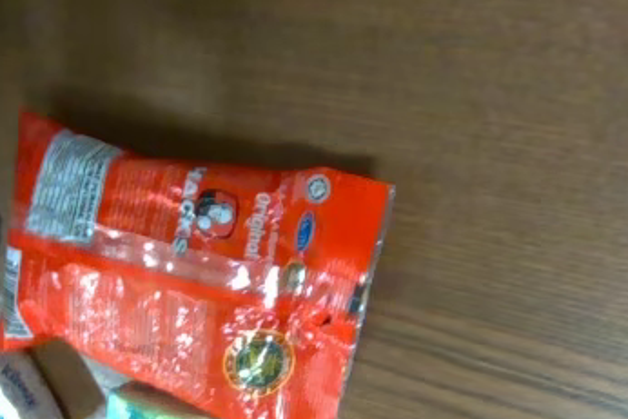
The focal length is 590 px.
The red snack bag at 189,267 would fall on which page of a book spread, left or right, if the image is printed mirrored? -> right
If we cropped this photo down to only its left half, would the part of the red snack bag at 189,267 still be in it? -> yes
